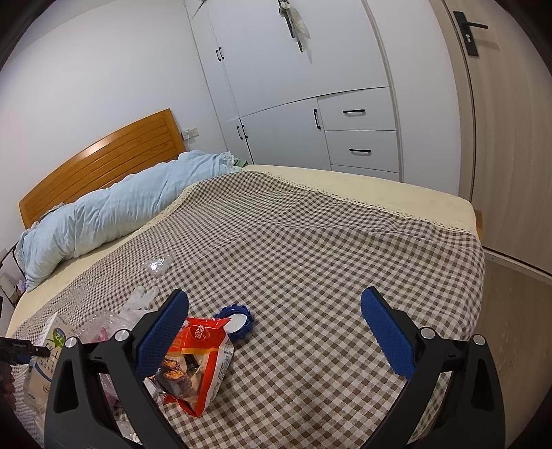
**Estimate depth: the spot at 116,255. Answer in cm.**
That's 53.3cm.

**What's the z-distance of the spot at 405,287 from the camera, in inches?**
Maybe 8.7in.

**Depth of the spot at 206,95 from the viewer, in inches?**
Maybe 68.2in.

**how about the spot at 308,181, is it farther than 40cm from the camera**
yes

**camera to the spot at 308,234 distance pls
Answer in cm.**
Close to 36.4cm.

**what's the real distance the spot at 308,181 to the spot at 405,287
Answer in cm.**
Around 42.5cm, point to point.

